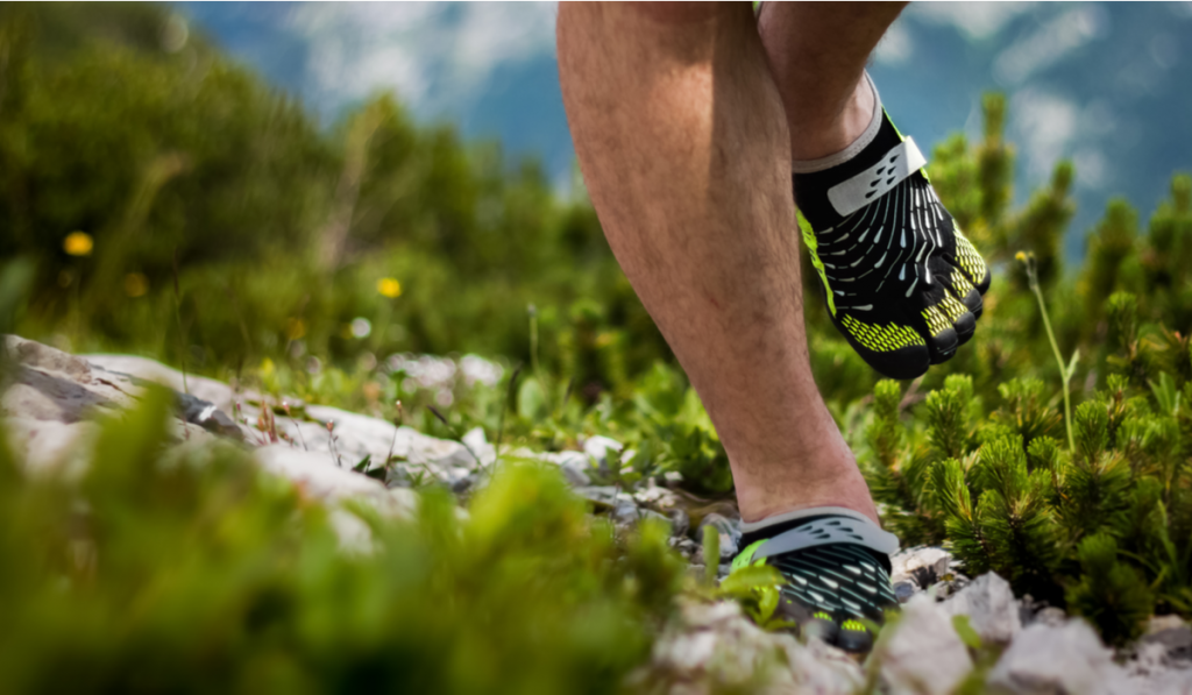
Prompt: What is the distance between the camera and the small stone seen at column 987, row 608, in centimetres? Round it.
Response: 54 centimetres

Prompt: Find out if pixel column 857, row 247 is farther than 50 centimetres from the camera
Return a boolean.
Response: true

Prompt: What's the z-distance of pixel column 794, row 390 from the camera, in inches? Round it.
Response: 23 inches

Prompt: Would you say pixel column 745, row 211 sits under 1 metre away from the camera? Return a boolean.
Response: true

